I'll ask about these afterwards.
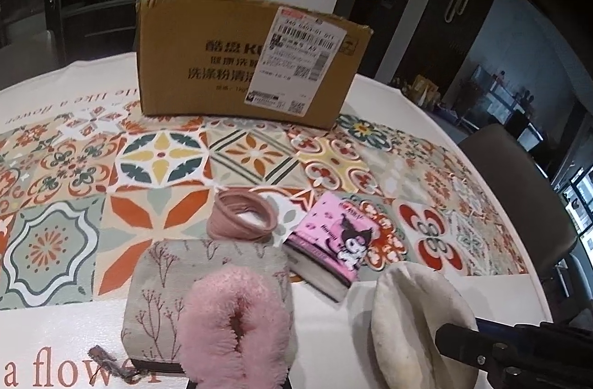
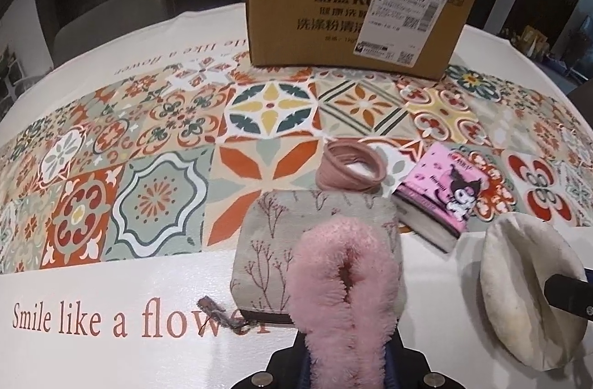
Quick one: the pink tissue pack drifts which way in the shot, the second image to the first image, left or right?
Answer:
left
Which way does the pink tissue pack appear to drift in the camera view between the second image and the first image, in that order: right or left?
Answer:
left
